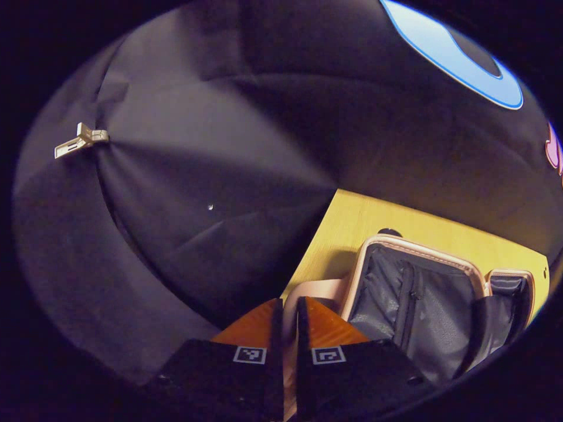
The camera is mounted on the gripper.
<question>Could you estimate how far point x=359, y=315 is from the camera in centimeters?</question>
<answer>~15.5 centimetres</answer>
<question>Depth-wise, how much farther is point x=337, y=191 than the wooden table at x=362, y=219 in centimeters?</question>
<answer>~7.4 centimetres</answer>
<question>the depth at point x=205, y=230 in centimeters?</question>
<answer>~37.1 centimetres</answer>
<question>Which lies at a shorter distance from the camera: point x=231, y=230 or point x=344, y=231?</question>
<answer>point x=344, y=231</answer>
<question>Which one is more distant from the lens: point x=188, y=235 or point x=303, y=356?</question>
<answer>point x=188, y=235</answer>
<question>Please estimate how far the wooden table at x=362, y=219 lies from point x=359, y=315. [centimeters]</question>
<answer>~24.8 centimetres</answer>
<question>Estimate the real-world distance between point x=337, y=191 and point x=344, y=231. [centimeters]</question>
<answer>~14.0 centimetres</answer>
